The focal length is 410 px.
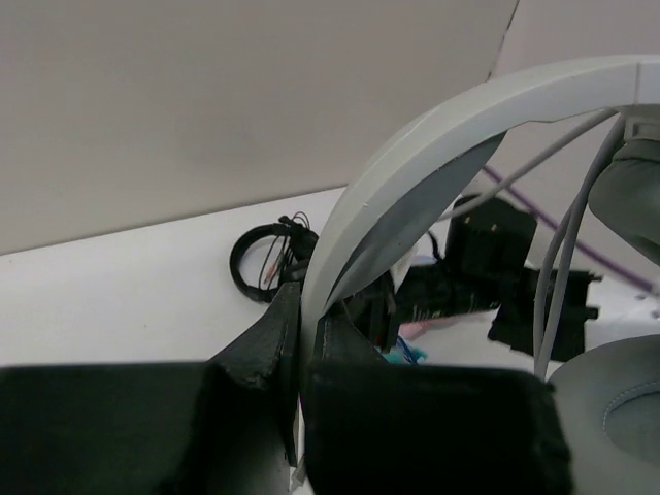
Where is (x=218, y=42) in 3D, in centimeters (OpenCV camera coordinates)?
(-16.6, -31.0, 59.8)

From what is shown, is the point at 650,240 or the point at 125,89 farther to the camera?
the point at 125,89

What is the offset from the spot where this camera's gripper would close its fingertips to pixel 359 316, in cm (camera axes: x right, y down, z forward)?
(3.2, 4.0, 20.5)

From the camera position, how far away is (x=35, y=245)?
70.2 centimetres

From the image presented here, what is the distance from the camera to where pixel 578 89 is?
8.1 cm

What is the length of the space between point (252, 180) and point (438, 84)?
444 mm

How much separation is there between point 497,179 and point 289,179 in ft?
1.636

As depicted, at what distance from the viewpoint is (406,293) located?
0.373m

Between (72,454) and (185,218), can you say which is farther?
(185,218)

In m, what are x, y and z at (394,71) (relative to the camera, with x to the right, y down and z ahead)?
(0.125, -0.348, 0.781)

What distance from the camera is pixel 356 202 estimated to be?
0.096 meters

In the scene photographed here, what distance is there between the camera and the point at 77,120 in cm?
58.7

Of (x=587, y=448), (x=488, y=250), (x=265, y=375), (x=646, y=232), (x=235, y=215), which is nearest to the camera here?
(x=265, y=375)

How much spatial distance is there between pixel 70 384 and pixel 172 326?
2.160 feet

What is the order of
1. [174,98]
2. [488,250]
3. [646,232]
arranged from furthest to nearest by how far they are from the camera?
1. [174,98]
2. [488,250]
3. [646,232]

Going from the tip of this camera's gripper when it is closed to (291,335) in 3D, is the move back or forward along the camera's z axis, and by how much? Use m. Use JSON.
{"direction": "back", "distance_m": 0.055}

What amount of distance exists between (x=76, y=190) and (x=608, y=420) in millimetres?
754

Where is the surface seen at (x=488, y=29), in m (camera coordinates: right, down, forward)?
(0.318, -0.447, 0.807)

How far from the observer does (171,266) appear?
2.368ft

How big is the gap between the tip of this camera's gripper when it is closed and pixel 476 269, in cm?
24.2

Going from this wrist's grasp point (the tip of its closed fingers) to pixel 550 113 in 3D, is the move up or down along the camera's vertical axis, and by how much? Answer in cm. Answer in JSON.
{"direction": "up", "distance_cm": 4.5}

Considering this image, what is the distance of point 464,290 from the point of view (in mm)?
377

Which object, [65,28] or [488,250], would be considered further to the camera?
[65,28]

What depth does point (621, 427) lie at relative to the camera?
5.45 inches

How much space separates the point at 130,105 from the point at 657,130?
66.1 cm

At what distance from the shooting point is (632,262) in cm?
73.3

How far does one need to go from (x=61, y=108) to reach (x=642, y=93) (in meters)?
0.678
